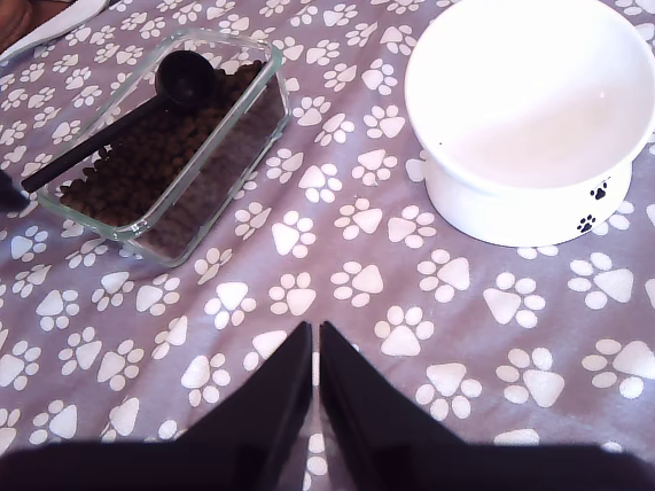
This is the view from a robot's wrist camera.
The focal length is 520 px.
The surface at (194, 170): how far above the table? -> 5.7 centimeters
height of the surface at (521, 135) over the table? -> 3.7 centimeters
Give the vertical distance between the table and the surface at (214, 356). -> 0.0 centimeters
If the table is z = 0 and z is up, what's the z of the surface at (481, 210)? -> 2.6 centimeters
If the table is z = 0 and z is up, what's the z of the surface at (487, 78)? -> 5.7 centimeters
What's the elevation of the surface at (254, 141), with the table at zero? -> 2.3 centimeters
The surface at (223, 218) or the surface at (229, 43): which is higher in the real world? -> the surface at (229, 43)
